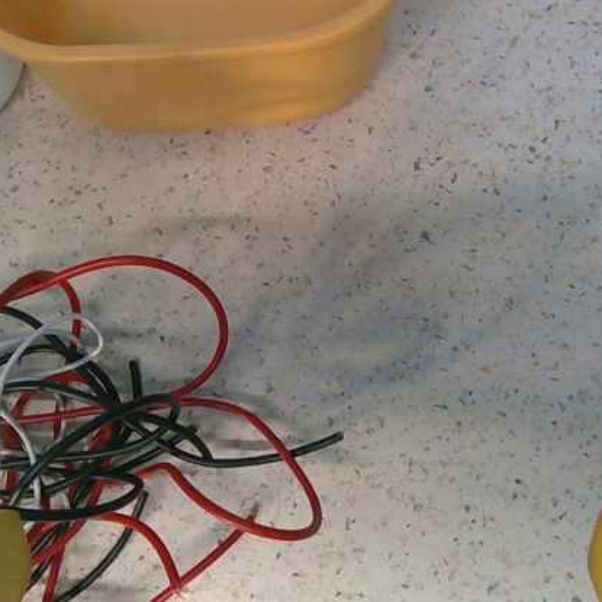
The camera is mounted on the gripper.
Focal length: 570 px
With col = 1 - int(2 * x / width), which index would the orange plastic tub at (141, 51) get, column 0 or column 1?
=> Column 1
Is it false that the orange plastic tub at (141, 51) sits left of the photo's centre?
=> No
